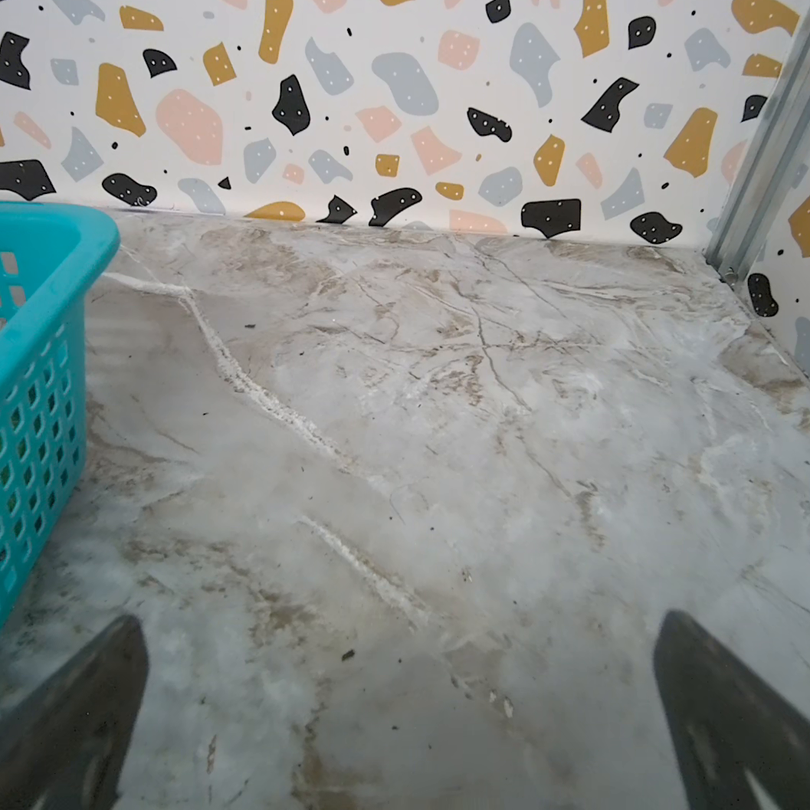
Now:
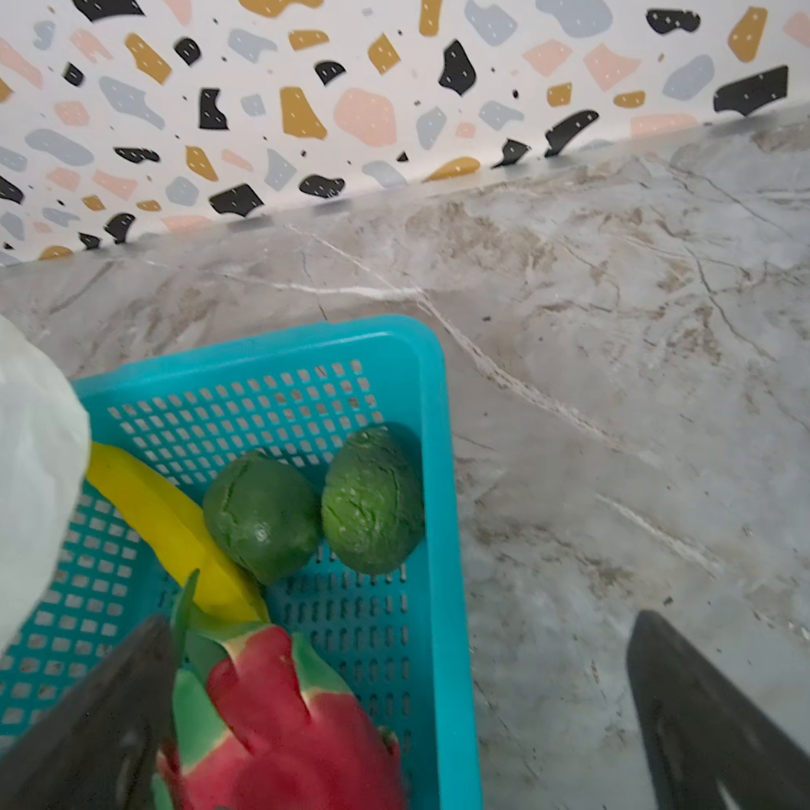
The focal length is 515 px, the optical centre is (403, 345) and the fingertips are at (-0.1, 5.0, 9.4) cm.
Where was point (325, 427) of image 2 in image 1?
out of view
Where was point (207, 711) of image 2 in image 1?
out of view
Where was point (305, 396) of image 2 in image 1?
out of view
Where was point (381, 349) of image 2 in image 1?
[44, 240]
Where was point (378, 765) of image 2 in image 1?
out of view
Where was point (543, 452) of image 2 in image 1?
[257, 462]
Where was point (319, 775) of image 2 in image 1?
out of view
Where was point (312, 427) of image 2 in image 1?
out of view
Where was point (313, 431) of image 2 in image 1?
out of view
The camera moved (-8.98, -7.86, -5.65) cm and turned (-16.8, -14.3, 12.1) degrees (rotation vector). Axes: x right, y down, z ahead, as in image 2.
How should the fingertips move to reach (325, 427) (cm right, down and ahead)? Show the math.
Same point in image 1: out of view, so can't triangulate
Depth by eye ≈ 32.1 cm
Right of the camera ≈ -4.9 cm
Down from the camera ≈ 4.8 cm
Offset = (right, down, depth) − fingertips = (-4.9, 4.8, 32.1) − (-0.1, 5.0, 9.4) = (-4.8, -0.2, 22.7) cm
Between the fingers? no
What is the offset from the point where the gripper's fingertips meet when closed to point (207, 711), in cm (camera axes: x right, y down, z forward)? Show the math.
Same point in image 1: out of view, so can't triangulate
Depth by eye ≈ 21.1 cm
Right of the camera ≈ -8.0 cm
Down from the camera ≈ 14.1 cm
Offset = (right, down, depth) − fingertips = (-8.0, 14.1, 21.1) − (-0.1, 5.0, 9.4) = (-7.9, 9.1, 11.7) cm
Between the fingers? no
